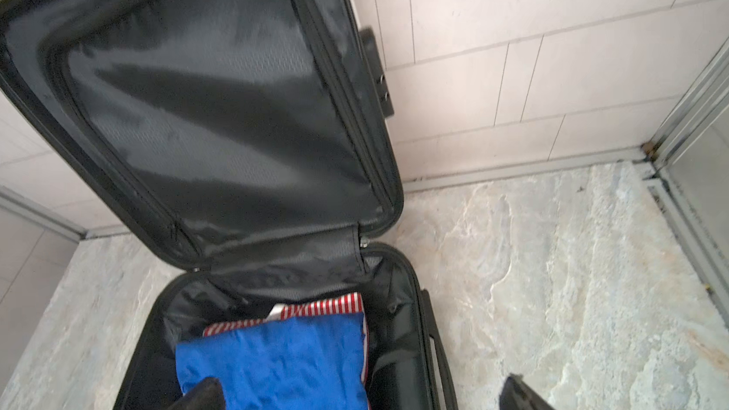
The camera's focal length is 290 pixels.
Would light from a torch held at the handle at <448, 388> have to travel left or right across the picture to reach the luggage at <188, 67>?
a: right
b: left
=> b
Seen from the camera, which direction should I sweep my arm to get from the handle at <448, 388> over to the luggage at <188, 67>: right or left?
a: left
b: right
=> a
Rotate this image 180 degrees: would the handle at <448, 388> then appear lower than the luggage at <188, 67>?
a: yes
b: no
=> b
